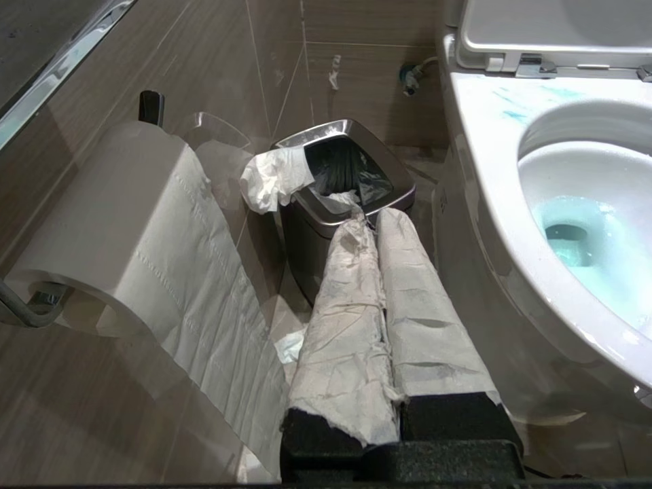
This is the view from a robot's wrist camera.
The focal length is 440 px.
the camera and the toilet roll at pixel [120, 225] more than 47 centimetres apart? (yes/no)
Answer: No.
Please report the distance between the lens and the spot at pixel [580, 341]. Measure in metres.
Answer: 0.375 metres.
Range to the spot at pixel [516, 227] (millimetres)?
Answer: 452 millimetres.
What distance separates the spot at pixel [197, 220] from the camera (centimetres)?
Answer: 26.0 centimetres.
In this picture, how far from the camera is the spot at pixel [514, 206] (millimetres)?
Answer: 469 millimetres.
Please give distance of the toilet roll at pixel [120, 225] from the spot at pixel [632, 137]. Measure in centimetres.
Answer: 66.6 centimetres.
